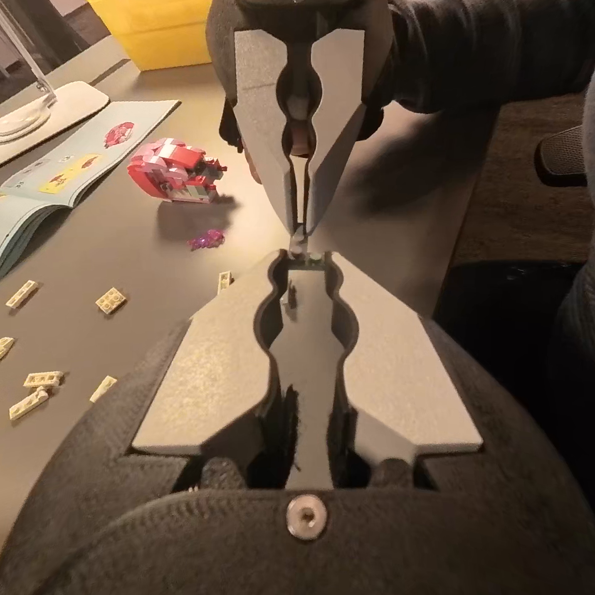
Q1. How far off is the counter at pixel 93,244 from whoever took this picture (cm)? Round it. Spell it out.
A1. Thirty centimetres

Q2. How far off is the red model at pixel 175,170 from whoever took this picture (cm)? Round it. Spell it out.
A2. Twenty-six centimetres

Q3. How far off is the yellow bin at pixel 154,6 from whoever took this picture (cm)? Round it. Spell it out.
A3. Forty-two centimetres

